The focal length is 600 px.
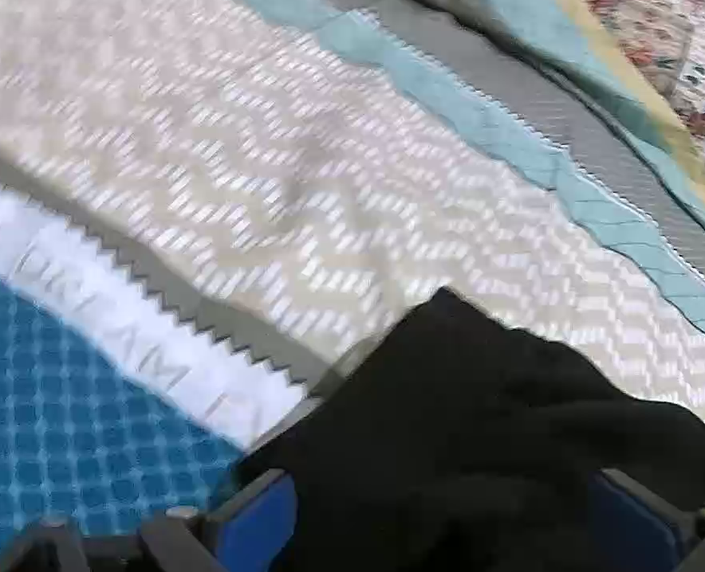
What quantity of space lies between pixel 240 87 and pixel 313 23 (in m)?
0.13

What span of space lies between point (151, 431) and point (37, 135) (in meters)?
0.18

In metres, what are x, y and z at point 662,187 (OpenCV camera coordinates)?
(0.322, -0.111, 0.563)

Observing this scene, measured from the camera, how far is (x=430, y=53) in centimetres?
51.8

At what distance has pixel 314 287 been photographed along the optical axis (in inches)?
11.16

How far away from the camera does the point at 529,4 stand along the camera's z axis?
56.9 cm

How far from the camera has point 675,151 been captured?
0.58 m

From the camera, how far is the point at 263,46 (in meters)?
0.41

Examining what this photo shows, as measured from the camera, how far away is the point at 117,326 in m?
0.23

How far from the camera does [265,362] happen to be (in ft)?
0.82

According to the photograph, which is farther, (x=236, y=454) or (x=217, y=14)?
(x=217, y=14)

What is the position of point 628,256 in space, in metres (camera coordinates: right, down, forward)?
(0.223, -0.028, 0.450)

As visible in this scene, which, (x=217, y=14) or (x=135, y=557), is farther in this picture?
(x=217, y=14)

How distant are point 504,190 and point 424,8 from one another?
0.28 meters

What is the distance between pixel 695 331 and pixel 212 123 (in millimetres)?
402

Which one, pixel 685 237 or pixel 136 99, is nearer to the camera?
pixel 136 99

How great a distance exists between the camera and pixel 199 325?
25.1 centimetres
